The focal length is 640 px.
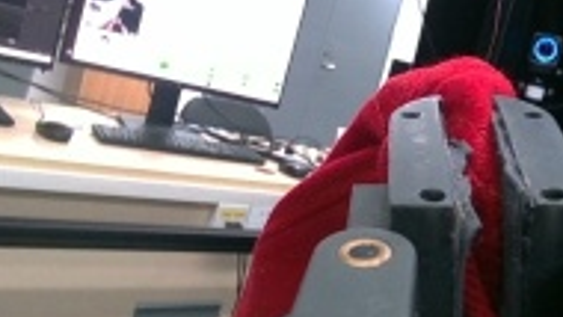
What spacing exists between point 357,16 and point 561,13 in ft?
13.50

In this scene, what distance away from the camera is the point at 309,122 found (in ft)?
17.93

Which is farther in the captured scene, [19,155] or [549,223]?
[19,155]

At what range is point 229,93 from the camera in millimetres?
1907

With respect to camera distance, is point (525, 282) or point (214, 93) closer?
point (525, 282)

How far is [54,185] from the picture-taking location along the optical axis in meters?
1.36

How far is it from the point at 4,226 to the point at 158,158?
1.943 feet

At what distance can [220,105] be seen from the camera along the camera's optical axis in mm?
2380

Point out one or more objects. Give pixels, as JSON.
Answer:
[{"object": "red cap", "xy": [309, 226]}]

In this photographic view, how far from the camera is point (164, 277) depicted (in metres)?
1.58

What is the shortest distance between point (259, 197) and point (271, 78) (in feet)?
1.62

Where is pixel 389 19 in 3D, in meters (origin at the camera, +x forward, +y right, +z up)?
(5.558, 0.962, 1.235)

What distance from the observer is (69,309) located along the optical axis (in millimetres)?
1502

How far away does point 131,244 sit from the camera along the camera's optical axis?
1.16 metres

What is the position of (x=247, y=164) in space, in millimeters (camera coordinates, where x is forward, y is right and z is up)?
(1763, -82, -14)

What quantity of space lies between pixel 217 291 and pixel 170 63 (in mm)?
625

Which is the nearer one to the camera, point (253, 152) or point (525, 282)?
point (525, 282)

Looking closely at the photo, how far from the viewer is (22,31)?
165.0 cm
